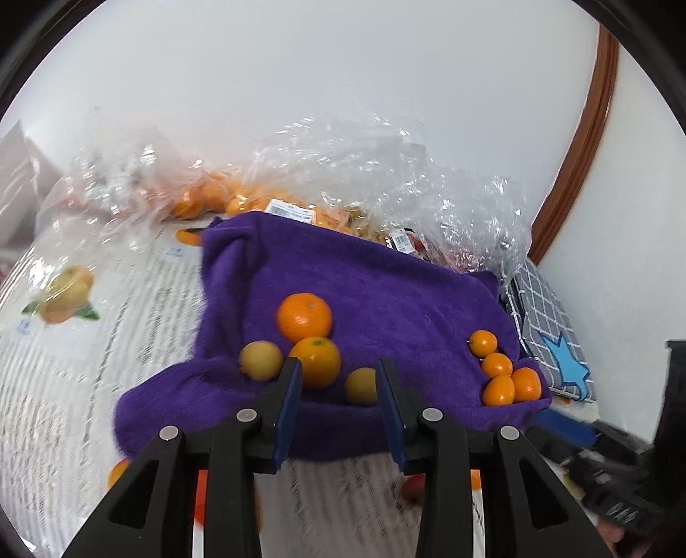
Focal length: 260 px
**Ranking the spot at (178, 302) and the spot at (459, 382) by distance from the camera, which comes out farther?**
spot at (459, 382)

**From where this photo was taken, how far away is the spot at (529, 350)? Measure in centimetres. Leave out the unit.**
29

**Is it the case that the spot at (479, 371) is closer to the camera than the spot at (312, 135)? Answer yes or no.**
yes

